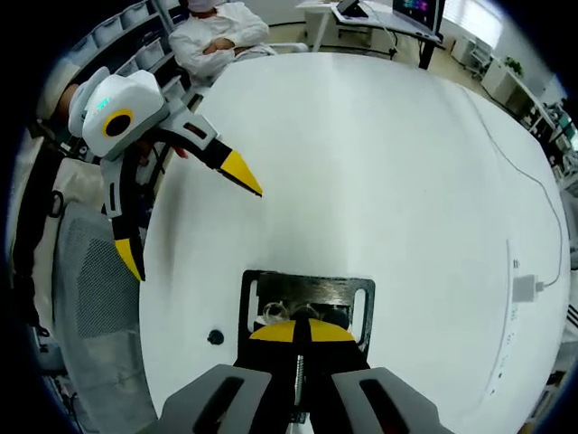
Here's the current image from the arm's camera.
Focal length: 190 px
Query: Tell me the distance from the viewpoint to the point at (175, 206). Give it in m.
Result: 0.236
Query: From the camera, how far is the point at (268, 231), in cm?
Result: 21.1
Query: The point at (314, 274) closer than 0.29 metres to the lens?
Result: yep
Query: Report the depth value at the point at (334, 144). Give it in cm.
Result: 23.5
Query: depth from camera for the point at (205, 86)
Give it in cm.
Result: 62.4
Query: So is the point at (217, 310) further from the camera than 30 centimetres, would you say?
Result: nope
